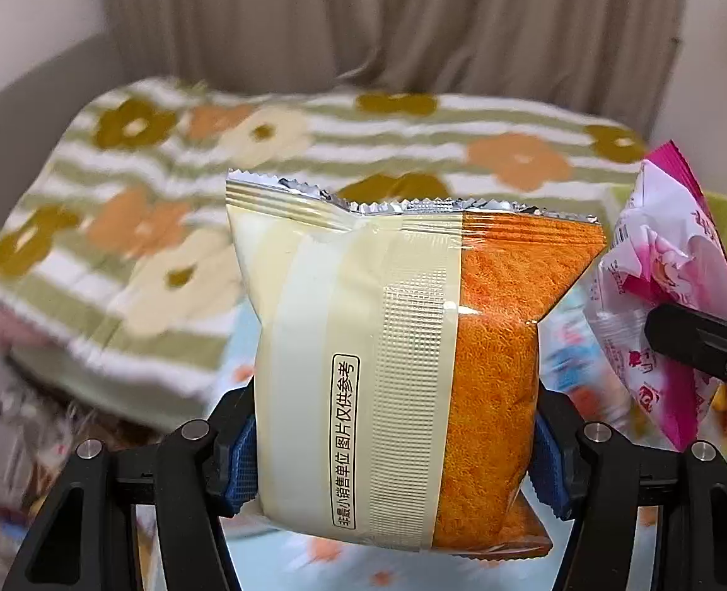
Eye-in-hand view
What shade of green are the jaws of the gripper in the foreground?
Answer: They are not green; they are mainly black.
Answer this for the image: the point at (385,323) closer to the camera than the point at (579,40)?
Answer: Yes.
Tell me which of the point at (252,107) and the orange-and-cream packet at (404,374) sits nearer to the lens.
Answer: The orange-and-cream packet at (404,374).
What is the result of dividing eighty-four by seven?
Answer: Twelve.
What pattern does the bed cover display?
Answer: Large flowers over green and white stripes.
depth from camera for the point at (568,441)
Answer: 0.074 m.
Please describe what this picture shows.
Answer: A black gripper holds a sealed food packet in front of a bed with a floral, striped cover, with a pink-and-white wrapped item at the right and a curtain behind.
